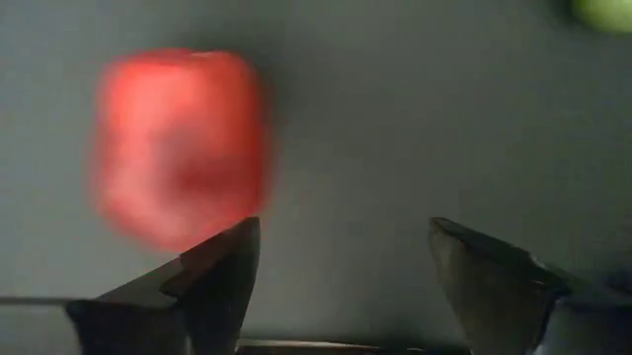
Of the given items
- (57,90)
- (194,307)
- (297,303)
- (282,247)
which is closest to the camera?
(194,307)

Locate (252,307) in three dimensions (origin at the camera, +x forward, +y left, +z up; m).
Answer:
(0.245, 0.051, -0.098)

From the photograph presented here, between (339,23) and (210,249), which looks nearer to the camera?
(210,249)

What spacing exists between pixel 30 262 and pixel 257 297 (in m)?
0.14

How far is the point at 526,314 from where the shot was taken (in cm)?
6.7

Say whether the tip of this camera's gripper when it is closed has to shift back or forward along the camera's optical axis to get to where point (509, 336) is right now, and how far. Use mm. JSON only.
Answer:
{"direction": "back", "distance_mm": 36}

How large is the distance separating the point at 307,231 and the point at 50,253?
15.6cm

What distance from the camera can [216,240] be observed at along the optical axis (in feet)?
0.29

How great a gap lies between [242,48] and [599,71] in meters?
0.23

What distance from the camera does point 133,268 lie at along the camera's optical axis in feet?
0.68

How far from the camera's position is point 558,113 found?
0.22 metres

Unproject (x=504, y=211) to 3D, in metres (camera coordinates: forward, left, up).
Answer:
(0.253, -0.148, -0.025)

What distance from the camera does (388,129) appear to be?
197mm

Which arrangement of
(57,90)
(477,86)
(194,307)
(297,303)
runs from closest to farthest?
1. (194,307)
2. (57,90)
3. (477,86)
4. (297,303)

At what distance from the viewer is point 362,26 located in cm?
16.5

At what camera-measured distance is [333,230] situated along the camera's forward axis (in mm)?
226

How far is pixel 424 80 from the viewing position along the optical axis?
18.6cm

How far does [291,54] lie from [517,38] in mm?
134

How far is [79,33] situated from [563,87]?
0.28 metres

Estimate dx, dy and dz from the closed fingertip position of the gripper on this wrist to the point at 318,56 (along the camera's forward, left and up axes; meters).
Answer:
(0.058, 0.010, 0.084)

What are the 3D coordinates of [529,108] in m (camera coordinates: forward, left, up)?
(0.211, -0.141, 0.048)

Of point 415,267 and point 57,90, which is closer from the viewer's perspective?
point 57,90

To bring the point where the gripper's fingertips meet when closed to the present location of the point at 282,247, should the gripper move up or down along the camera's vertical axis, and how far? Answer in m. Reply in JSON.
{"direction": "down", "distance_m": 0.027}

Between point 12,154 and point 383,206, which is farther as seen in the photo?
point 383,206

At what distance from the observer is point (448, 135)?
208 millimetres

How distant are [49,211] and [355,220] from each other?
184 millimetres

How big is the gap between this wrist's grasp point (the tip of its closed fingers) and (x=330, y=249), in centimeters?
12.9
